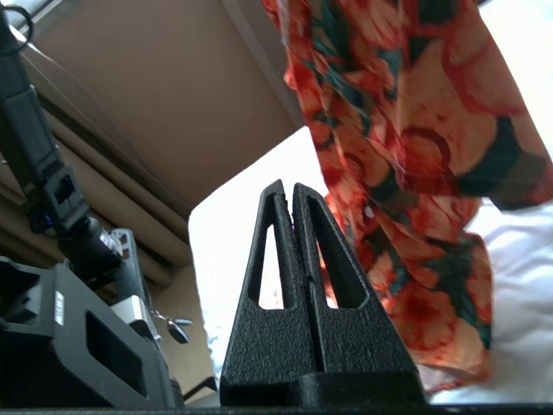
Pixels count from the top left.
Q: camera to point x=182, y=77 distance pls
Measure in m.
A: Approximately 1.5 m.
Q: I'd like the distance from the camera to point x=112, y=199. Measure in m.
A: Approximately 1.4 m.
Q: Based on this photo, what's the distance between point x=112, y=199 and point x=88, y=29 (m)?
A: Approximately 0.6 m.
